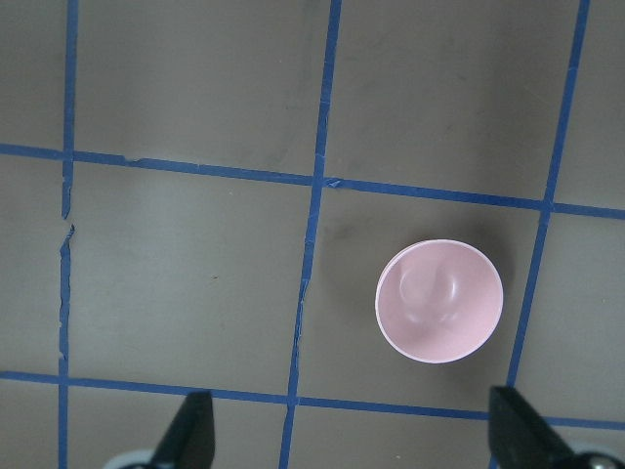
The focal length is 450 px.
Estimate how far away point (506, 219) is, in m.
0.465
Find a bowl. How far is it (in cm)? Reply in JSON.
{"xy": [439, 295], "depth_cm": 47.4}
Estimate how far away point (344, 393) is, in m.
0.495
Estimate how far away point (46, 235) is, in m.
0.453
